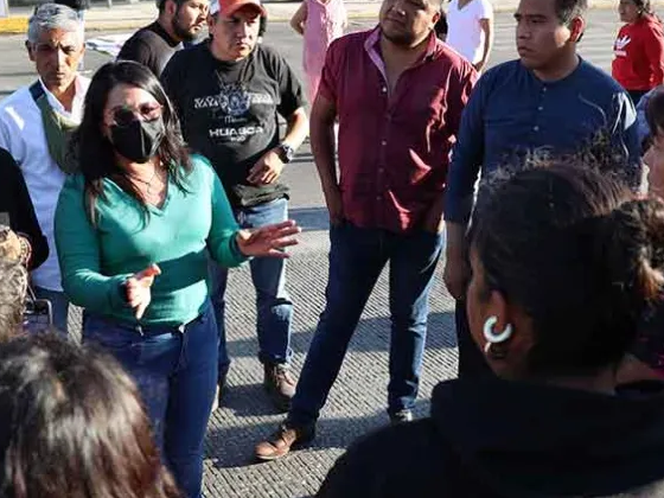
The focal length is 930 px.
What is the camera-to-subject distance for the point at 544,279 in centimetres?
144

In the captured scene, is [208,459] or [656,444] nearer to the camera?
[656,444]

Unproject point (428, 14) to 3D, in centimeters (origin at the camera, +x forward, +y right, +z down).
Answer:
(387, 40, -97)

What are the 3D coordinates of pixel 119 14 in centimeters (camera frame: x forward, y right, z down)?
(2001, -459, -505)

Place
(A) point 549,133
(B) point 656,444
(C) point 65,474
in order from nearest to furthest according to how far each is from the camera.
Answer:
(C) point 65,474 < (B) point 656,444 < (A) point 549,133

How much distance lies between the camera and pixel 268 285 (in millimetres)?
4409

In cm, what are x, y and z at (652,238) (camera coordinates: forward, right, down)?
(150, 52, -2)

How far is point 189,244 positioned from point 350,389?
1719mm

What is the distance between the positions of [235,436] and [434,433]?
283cm

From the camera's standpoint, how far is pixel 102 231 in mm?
2937

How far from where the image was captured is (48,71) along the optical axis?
13.0 feet

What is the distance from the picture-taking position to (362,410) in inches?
171

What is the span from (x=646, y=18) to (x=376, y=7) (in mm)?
14007

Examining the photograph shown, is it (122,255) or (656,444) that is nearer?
(656,444)

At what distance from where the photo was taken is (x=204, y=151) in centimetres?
428

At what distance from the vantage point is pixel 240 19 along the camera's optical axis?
4237 millimetres

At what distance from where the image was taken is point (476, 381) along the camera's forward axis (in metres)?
1.40

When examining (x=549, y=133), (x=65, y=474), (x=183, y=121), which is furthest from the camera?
(x=183, y=121)

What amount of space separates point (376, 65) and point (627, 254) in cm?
263

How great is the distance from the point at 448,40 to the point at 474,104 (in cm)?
513

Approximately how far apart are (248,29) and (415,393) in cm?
182

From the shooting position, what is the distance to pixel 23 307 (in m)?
1.78

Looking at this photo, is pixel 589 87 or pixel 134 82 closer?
pixel 134 82
